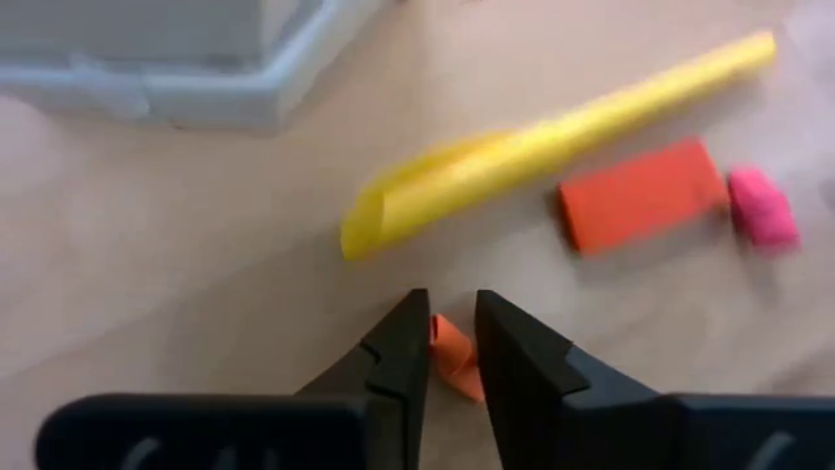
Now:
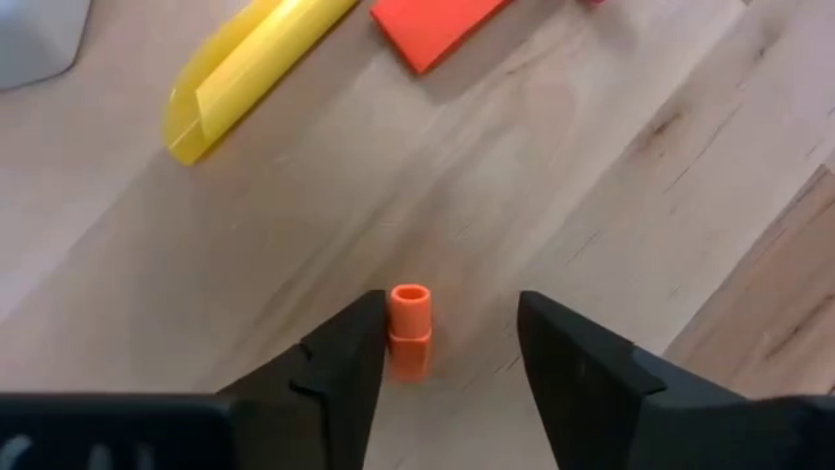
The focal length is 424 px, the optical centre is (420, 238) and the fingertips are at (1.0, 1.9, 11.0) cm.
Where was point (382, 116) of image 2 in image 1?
[528, 277]
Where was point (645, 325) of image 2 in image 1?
out of view
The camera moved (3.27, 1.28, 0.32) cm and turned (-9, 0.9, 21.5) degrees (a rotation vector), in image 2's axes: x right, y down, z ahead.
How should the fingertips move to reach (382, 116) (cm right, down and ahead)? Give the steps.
Same point in image 1: (528, 277)
Lens distortion: small
With the camera's turn undone = (528, 277) rotated by (9, -0.9, -21.5) degrees = (516, 171)
Shift in x = 516 - 382 = 134 px
Pixels from centre = 516 - 420 = 96 px
Depth = (focal length × move right - pixels from centre × move ahead) / shift = (424 × 3.27 - 96 × 0.32) / 134 = (1386.48 - 30.72) / 134 = 1355.76 / 134 = 10.1 cm
Right of the camera = (x - centre x) × depth / focal length = (382 - 420) × 10.1 / 424 = -0.9 cm
Down from the camera = (y - centre y) × depth / focal length = (116 - 238) × 10.1 / 424 = -2.9 cm
Offset = (right, down, depth) - fingertips = (-0.9, -2.9, 10.1) - (1.0, 1.9, 11.0) = (-1.9, -4.8, -0.9) cm
Between the fingers? no
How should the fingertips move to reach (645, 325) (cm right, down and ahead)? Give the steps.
Same point in image 1: out of view, so can't triangulate
Depth by eye ≈ 10.3 cm
Right of the camera = (x - centre x) × depth / focal length = (645 - 420) × 10.3 / 424 = 5.5 cm
Down from the camera = (y - centre y) × depth / focal length = (325 - 238) × 10.3 / 424 = 2.1 cm
Offset = (right, down, depth) - fingertips = (5.5, 2.1, 10.3) - (1.0, 1.9, 11.0) = (4.5, 0.2, -0.7) cm
Between the fingers? maybe
